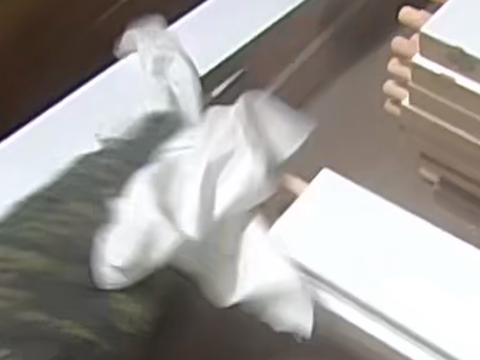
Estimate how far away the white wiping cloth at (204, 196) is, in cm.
34.7
